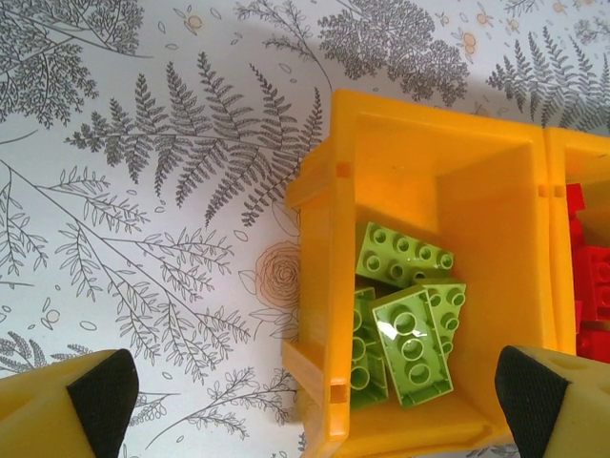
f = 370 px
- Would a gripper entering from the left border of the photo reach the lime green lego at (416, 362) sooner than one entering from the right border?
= no
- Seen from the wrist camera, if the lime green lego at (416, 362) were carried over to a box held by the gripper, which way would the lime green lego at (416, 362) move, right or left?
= left
